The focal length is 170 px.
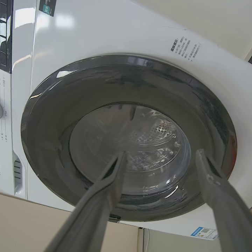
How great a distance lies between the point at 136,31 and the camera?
270 millimetres

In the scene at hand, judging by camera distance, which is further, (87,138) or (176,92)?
(87,138)

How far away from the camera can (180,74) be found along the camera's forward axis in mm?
254

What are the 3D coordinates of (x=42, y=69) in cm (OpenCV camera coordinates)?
(-14.0, -9.6, 32.2)

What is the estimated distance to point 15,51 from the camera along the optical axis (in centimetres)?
32.1

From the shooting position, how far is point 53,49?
306 millimetres

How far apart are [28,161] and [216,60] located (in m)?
0.407

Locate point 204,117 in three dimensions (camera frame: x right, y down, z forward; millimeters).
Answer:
(132, -14, 275)

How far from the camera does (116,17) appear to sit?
266mm

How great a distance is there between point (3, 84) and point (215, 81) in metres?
0.383

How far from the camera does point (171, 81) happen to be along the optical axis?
10.19 inches

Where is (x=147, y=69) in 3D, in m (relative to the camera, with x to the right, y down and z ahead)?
(0.032, -0.085, 0.259)

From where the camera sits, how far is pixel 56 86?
306 mm

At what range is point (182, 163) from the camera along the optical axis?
373 mm

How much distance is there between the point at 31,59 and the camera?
320 millimetres

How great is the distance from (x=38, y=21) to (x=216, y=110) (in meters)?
0.318

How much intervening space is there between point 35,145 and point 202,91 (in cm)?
32.9

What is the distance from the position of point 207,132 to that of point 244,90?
0.106 metres

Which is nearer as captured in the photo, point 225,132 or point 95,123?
point 225,132

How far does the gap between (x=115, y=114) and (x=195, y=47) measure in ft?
0.691

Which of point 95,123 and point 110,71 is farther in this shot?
point 95,123
